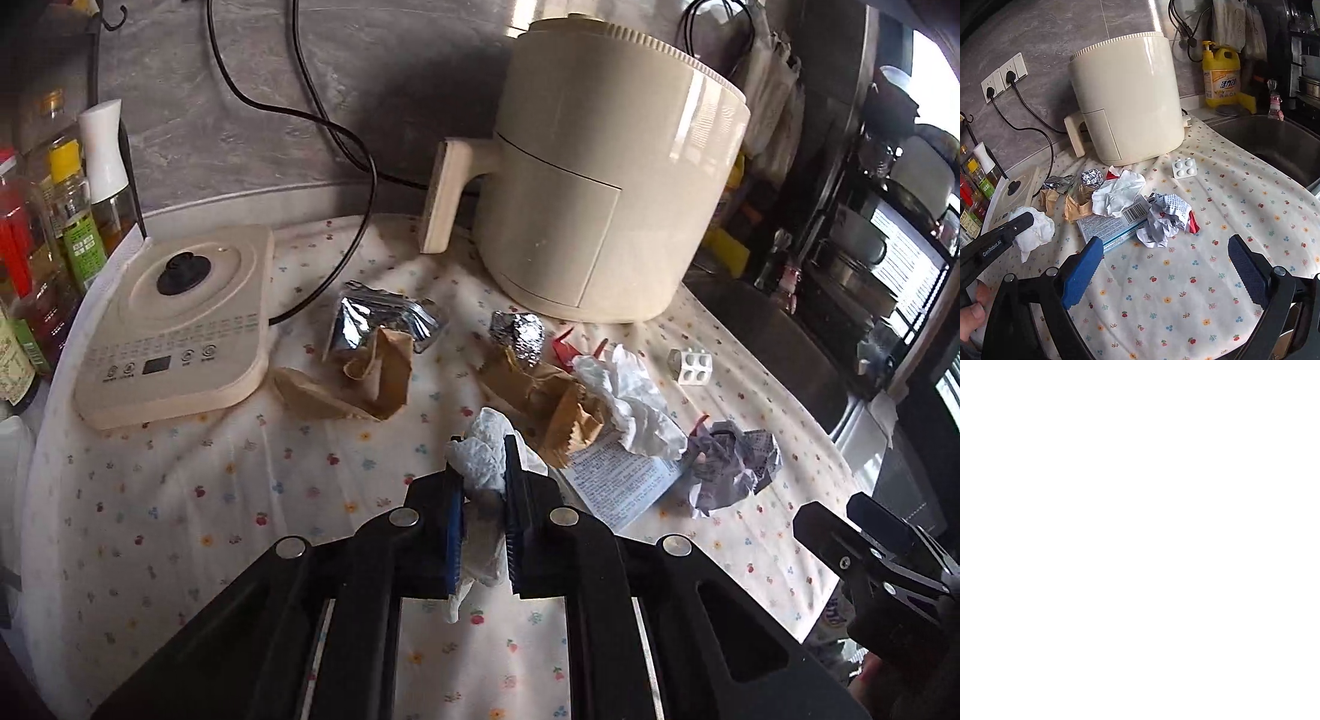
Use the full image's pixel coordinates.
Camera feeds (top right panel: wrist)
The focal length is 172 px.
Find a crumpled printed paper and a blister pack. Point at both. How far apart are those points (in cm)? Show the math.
Crumpled printed paper: at (1166, 219), depth ≈ 18.8 cm
Blister pack: at (1184, 168), depth ≈ 29.6 cm
Offset in the image plane ≈ 7.7 cm
Depth offset = 29.6 - 18.8 = 10.8 cm
Distance = sqrt(offset in the image plane^2 + depth offset^2) = sqrt(7.7^2 + 10.8^2) = 13.3 cm
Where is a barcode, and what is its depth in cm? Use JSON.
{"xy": [1135, 213], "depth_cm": 23.1}
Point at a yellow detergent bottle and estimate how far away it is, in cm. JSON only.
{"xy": [1222, 77], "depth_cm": 44.9}
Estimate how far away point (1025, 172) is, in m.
0.41
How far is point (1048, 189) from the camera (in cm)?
26.9
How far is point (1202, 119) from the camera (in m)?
0.48
